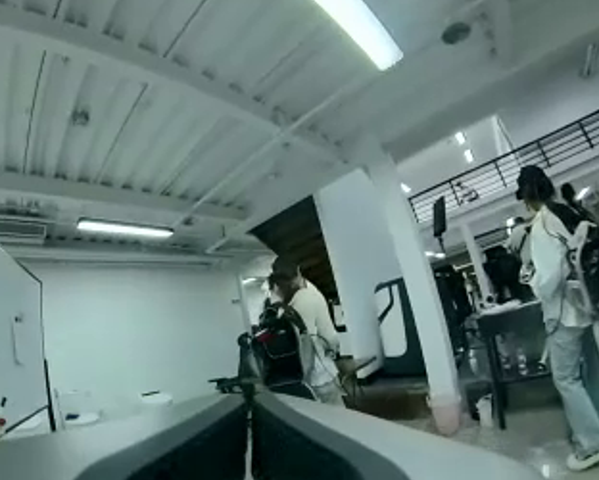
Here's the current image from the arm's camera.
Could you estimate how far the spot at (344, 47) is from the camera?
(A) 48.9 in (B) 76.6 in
(B) 76.6 in

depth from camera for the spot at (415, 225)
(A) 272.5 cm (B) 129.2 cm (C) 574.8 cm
(A) 272.5 cm

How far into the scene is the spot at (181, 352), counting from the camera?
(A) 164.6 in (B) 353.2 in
(A) 164.6 in

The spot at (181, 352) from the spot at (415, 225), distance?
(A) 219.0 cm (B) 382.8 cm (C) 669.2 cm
(B) 382.8 cm

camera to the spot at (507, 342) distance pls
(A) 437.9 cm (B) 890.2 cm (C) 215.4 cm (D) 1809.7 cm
(C) 215.4 cm

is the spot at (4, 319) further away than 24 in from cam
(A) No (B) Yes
(B) Yes

